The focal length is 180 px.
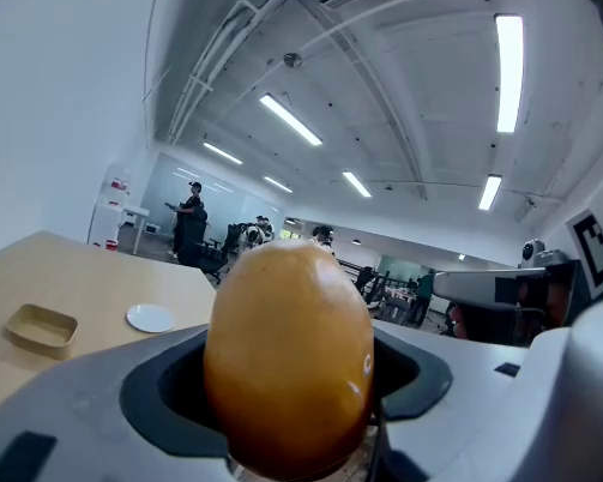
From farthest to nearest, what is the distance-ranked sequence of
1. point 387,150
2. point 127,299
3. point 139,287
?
point 387,150, point 139,287, point 127,299

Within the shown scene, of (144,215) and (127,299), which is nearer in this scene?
(127,299)

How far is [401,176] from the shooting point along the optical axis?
4.015m

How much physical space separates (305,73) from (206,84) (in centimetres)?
141.8

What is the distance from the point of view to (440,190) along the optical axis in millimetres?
3721

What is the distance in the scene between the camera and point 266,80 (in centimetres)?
238.3

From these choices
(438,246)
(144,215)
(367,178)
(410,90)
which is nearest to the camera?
(410,90)

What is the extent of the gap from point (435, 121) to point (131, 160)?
465.2 centimetres

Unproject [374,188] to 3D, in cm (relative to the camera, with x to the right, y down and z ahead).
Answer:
(215.5, -151.1, 505.1)

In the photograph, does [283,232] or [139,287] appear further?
[283,232]

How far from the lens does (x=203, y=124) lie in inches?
160.42

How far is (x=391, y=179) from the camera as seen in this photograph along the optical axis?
14.073ft

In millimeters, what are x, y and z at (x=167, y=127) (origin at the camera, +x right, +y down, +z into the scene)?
(-3623, -3118, 3674)

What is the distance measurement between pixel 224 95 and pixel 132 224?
13.559ft

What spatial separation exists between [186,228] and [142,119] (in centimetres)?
162.9

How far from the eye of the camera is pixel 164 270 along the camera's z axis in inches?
32.54

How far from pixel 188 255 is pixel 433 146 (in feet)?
13.613

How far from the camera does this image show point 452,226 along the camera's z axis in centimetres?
371.2

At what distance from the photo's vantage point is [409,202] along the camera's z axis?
4.471 m

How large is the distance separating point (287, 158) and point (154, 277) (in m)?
5.429

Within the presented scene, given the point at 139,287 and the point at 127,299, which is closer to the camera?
the point at 127,299

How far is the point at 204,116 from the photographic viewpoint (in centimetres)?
381.2

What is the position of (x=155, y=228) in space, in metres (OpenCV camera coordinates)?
(-4.004, -0.326, 4.078)
